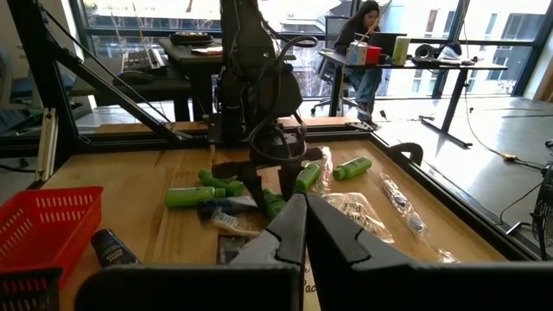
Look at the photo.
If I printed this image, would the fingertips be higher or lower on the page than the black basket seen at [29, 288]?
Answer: higher
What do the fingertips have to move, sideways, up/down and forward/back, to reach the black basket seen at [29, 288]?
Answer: left: 27.5 cm / down: 17.6 cm / forward: 12.5 cm
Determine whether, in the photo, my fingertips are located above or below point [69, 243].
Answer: above
